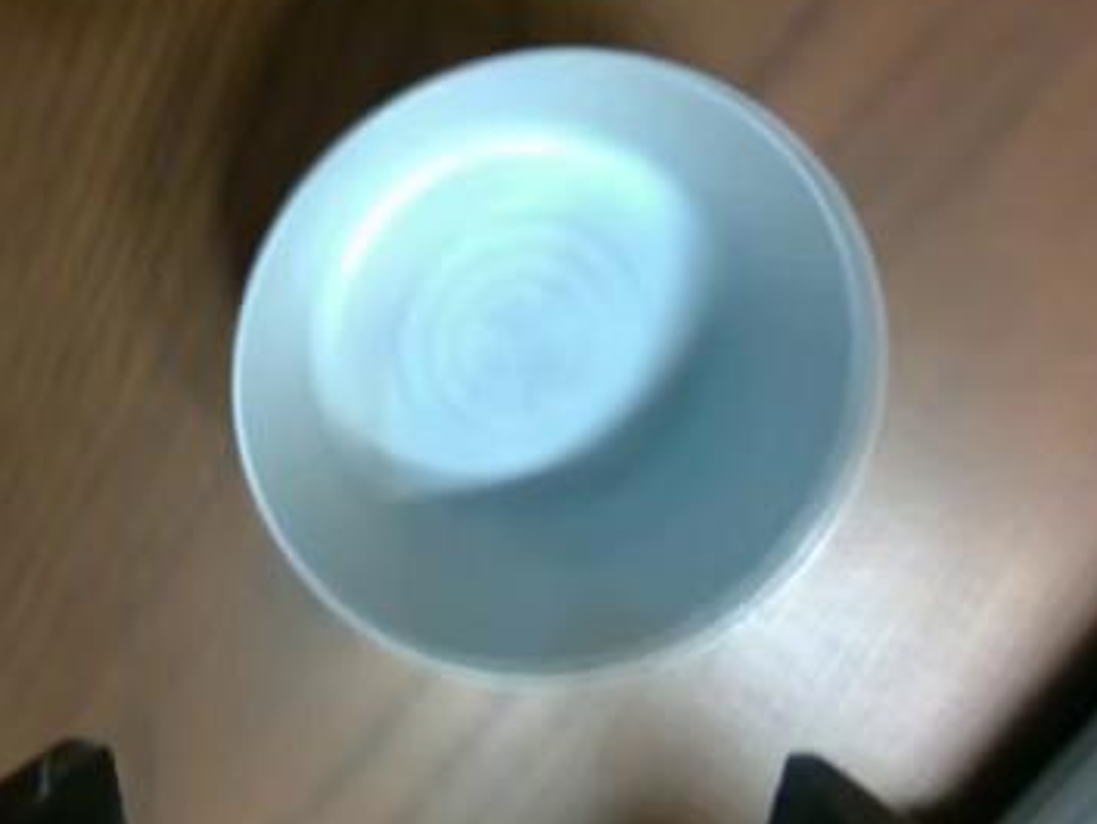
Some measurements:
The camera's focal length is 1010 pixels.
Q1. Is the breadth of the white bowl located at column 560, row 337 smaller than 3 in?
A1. No

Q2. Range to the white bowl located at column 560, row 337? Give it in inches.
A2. 9.1 in

